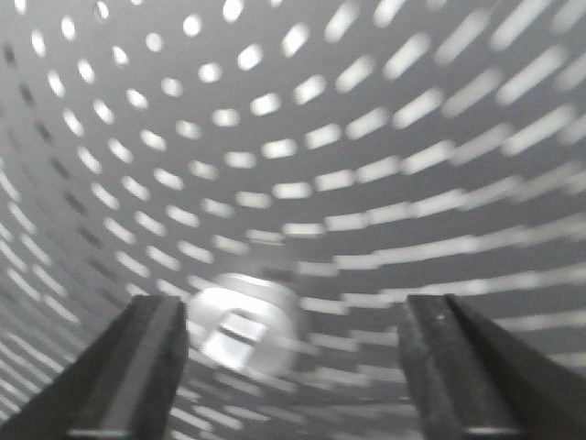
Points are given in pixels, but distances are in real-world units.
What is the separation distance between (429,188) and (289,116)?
0.160 ft

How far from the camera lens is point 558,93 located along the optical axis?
119mm

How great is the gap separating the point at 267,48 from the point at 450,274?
9.3 cm

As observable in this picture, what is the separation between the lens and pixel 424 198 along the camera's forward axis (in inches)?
5.60

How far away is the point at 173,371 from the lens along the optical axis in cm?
9.9

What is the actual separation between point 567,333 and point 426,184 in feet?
0.224

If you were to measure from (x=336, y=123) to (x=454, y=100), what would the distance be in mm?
34

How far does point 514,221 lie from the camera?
0.450 ft

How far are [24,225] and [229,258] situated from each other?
100 mm

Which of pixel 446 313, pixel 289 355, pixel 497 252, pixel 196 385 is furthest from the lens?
pixel 196 385

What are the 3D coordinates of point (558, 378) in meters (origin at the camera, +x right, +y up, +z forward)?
(0.042, -0.027, 0.071)

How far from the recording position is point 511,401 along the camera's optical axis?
74 millimetres

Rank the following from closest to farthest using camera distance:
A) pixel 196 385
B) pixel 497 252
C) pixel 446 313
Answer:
pixel 446 313 → pixel 497 252 → pixel 196 385

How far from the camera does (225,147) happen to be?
15.5 centimetres

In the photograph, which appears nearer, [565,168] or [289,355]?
[565,168]

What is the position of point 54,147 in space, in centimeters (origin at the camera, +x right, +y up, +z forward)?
(-9.4, 2.3, 18.0)

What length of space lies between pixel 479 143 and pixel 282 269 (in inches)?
3.21

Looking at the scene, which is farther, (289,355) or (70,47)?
(289,355)

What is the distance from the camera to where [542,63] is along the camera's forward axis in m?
0.116

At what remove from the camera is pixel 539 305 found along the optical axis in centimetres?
14.7

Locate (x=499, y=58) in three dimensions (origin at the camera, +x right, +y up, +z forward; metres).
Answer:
(0.053, 0.038, 0.118)

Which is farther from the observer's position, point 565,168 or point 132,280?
point 132,280

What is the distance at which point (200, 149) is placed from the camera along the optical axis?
15.9 cm
